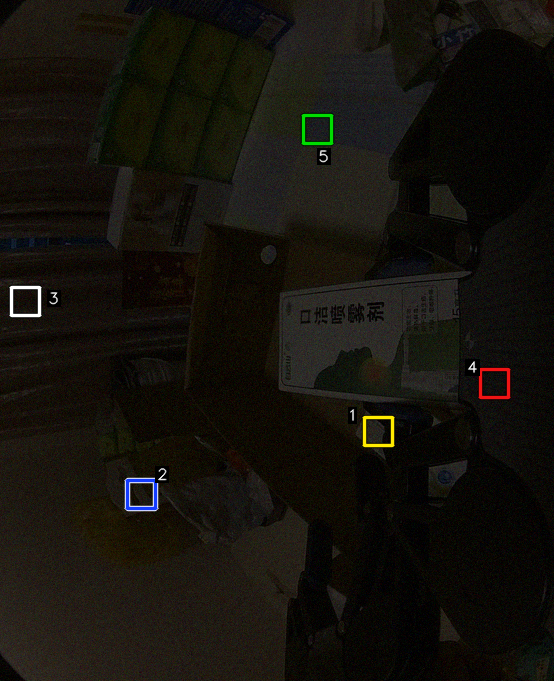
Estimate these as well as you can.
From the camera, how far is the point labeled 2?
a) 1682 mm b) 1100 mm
b

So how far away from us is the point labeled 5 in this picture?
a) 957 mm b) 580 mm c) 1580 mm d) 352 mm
d

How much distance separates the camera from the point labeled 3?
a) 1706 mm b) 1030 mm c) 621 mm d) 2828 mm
b

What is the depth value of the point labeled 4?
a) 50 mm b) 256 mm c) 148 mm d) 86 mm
a

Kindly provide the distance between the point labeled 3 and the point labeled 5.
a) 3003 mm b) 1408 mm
b

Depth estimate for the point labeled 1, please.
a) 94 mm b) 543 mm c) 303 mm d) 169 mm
c

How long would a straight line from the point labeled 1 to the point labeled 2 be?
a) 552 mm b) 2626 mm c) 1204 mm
c

